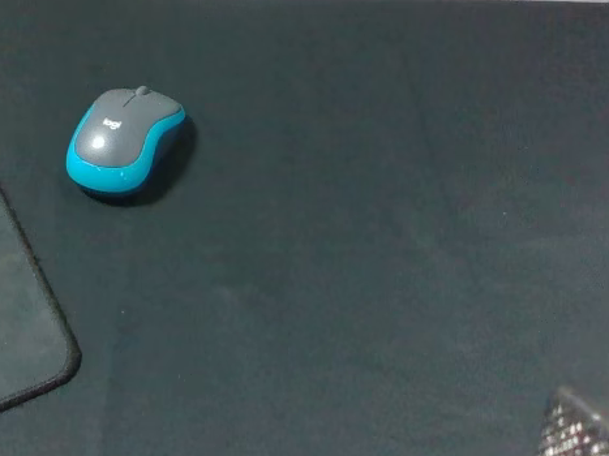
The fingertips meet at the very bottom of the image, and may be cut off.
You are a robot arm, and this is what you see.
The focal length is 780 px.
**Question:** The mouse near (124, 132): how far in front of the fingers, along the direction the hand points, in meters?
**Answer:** Looks like 0.380m.

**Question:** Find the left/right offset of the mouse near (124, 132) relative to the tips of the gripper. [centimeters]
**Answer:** 5.1cm to the left or so.

